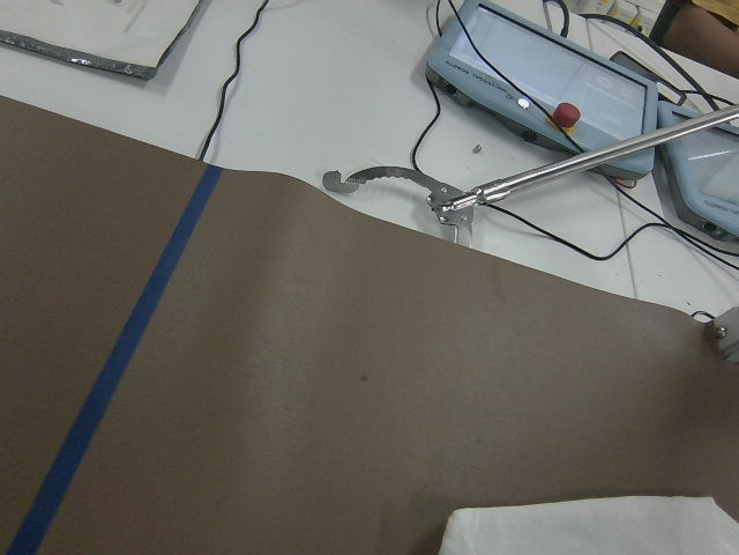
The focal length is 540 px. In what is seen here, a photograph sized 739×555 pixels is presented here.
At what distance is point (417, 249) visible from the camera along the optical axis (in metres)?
0.35

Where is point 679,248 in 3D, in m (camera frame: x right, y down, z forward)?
(0.355, -0.037, 0.616)

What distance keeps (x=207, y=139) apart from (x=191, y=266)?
23.7cm

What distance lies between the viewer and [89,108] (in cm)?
48.3

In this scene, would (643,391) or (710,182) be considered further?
(710,182)

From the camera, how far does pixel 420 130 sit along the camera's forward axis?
601 mm

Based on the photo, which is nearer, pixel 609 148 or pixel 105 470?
pixel 105 470

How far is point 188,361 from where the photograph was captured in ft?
0.88

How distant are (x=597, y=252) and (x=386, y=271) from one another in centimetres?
33.2

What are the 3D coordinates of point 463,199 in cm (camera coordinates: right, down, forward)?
(8.9, -7.7, 51.3)

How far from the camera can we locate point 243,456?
0.25 m

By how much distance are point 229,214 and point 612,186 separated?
499mm

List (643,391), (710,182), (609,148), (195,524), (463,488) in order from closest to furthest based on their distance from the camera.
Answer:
(195,524) → (463,488) → (643,391) → (609,148) → (710,182)

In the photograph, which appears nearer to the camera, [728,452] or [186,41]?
[728,452]

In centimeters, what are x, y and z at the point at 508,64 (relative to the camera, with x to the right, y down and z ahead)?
(17.2, -26.8, 66.5)

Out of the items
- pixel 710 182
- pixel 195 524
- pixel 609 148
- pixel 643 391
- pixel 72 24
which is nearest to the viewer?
pixel 195 524

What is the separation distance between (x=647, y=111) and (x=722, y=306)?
0.28 metres

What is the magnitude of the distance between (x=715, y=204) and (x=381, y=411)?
1.831 feet

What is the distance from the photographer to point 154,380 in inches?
10.13

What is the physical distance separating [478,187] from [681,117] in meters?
0.41

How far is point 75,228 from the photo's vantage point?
0.954 feet

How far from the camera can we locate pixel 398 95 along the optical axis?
2.049 ft

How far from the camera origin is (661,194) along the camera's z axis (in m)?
0.66
